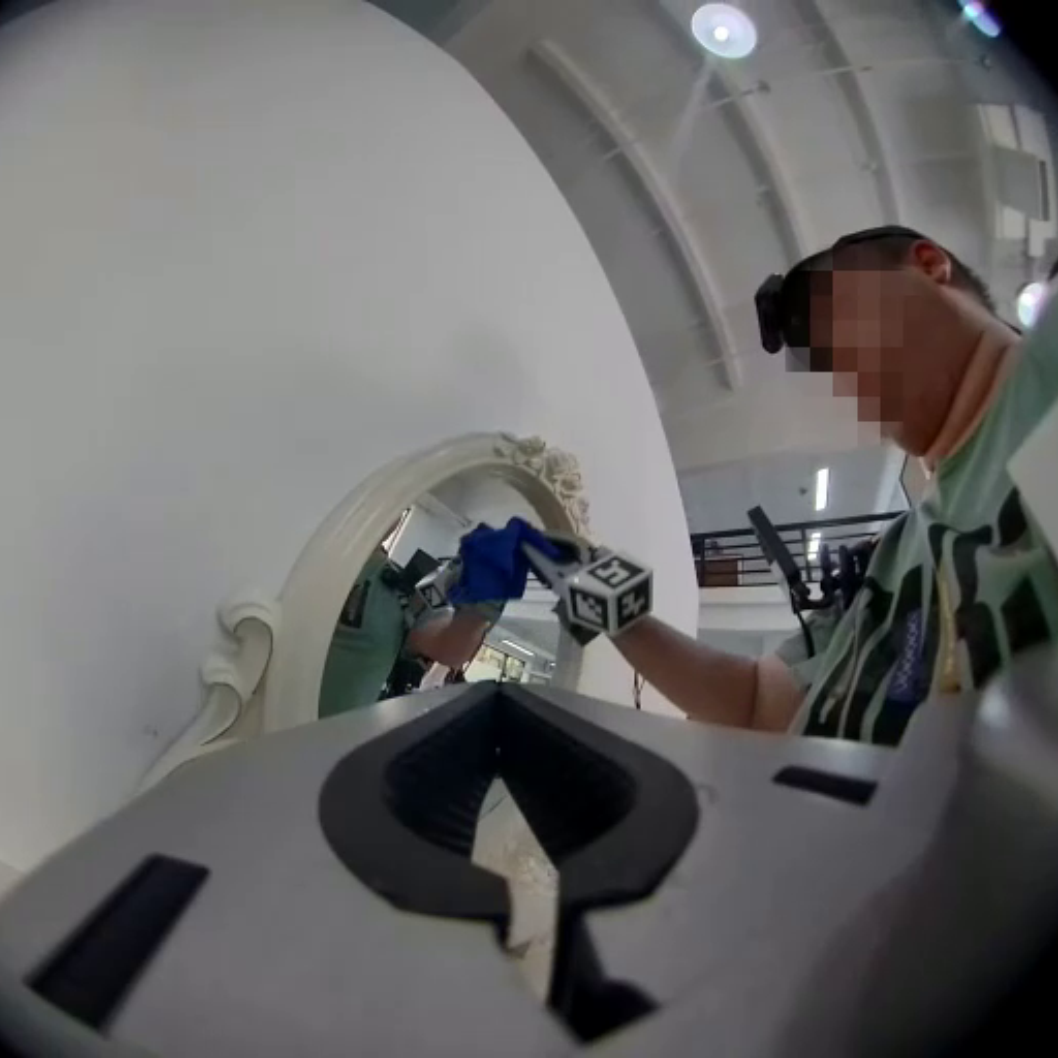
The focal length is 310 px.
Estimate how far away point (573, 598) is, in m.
0.356
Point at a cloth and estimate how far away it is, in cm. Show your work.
Location: (496, 567)
Edge pixels: (455, 603), (534, 527)
Size in pixels = sqrt((534 - 455)**2 + (603 - 527)**2) = 110 px
Real size ~ 15.8 cm
Distance from the camera = focal length * real size / size in pixels = 310 * 15.8 / 110 = 44.5 cm
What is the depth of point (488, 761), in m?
0.097
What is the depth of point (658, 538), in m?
1.145
